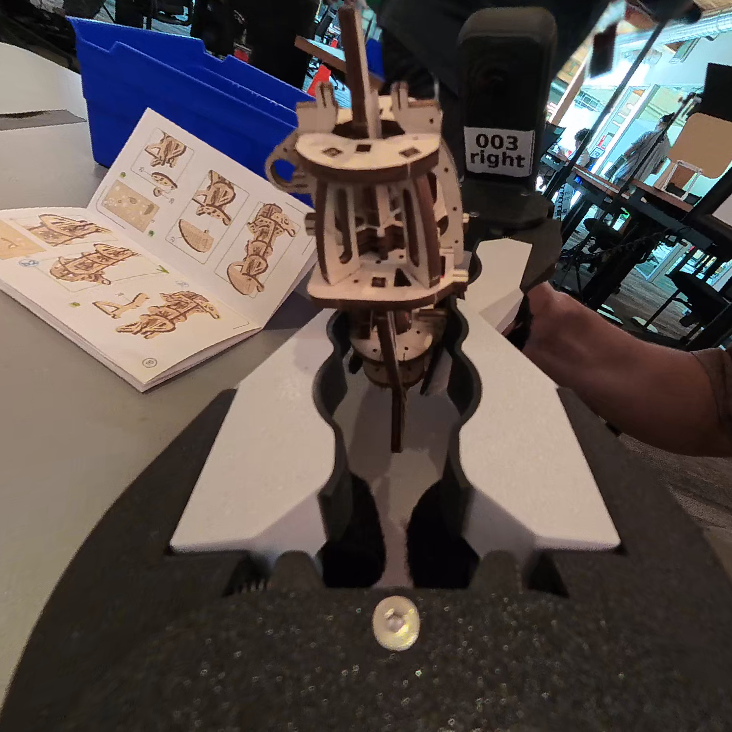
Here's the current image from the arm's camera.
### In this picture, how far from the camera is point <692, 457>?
173.9 centimeters

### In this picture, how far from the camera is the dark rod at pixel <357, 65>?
7.8 centimeters

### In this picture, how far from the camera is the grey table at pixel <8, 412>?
18.1 centimeters

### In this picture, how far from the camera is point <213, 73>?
46.3 centimeters

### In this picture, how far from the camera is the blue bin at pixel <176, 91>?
31.2 centimeters

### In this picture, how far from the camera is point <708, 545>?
5.9 centimeters

